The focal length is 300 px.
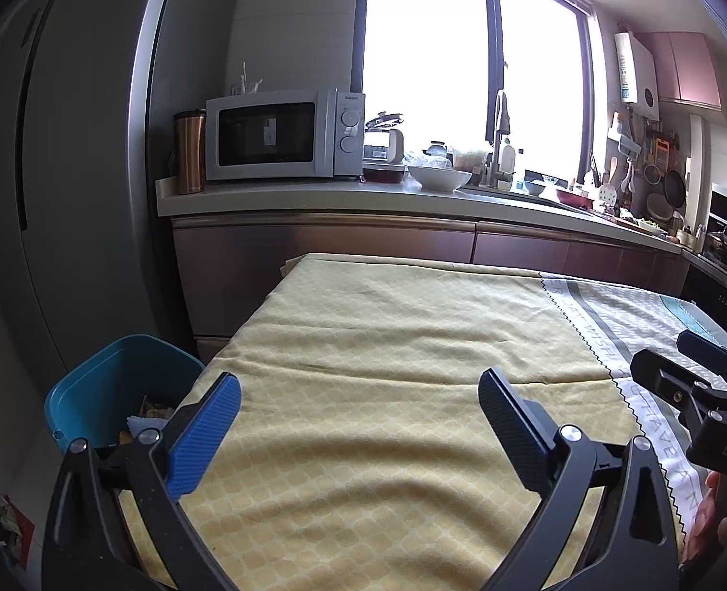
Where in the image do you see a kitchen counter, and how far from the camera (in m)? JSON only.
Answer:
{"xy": [308, 197], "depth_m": 0.586}

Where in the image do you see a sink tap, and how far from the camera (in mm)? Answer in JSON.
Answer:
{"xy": [500, 127], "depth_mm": 822}

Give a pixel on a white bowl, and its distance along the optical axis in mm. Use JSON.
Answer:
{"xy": [440, 177], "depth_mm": 724}

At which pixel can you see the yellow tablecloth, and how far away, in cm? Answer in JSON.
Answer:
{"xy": [381, 339], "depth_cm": 27.4}

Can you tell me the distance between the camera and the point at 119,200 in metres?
0.435

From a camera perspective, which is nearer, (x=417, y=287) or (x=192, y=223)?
(x=417, y=287)

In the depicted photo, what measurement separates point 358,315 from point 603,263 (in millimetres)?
950

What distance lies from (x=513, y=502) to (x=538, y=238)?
73.6 cm

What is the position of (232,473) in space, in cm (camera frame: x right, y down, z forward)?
(-7.7, 10.5, 13.8)

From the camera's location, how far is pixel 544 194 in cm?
115.5

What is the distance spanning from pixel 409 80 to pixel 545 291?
115.3 cm

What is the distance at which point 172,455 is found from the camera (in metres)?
0.060

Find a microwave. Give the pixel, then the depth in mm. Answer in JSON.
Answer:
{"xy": [285, 135], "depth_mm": 681}

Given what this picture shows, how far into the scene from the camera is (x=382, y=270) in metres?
0.416

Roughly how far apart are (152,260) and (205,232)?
0.153 meters

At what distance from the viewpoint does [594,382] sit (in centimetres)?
21.6

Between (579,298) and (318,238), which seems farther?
(318,238)

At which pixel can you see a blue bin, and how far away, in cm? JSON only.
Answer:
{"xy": [116, 387], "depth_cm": 28.9}

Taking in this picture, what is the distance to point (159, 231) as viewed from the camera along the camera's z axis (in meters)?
0.568

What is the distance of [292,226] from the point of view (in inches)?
24.03

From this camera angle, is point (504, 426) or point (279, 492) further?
point (279, 492)

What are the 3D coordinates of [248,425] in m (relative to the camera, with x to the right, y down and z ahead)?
(-0.076, 0.087, 0.172)

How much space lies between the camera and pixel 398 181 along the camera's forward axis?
83.0 cm
